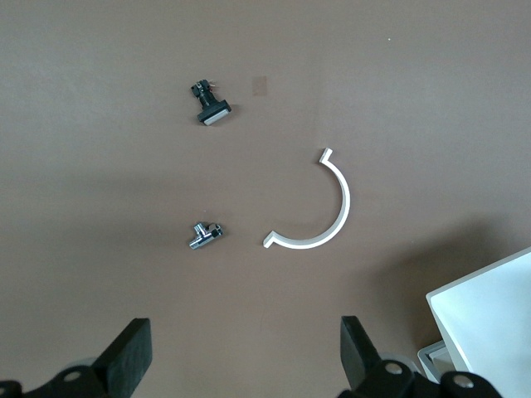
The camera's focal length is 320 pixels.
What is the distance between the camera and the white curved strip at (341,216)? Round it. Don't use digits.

fifty-four centimetres

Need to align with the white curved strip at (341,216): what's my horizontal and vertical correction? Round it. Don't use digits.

thirteen centimetres to the right, one centimetre up

